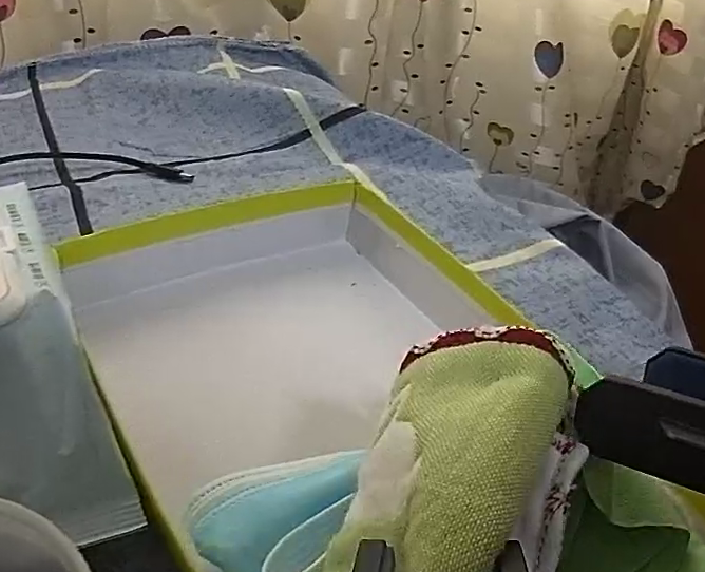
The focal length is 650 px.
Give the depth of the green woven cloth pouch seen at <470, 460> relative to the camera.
11.5 centimeters
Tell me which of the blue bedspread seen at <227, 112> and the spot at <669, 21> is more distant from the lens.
the spot at <669, 21>
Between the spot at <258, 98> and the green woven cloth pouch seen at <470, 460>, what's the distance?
36.3 centimeters
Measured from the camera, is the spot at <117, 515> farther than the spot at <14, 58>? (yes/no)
no
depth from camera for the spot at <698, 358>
16.2 centimeters
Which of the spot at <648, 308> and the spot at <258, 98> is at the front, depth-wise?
the spot at <258, 98>
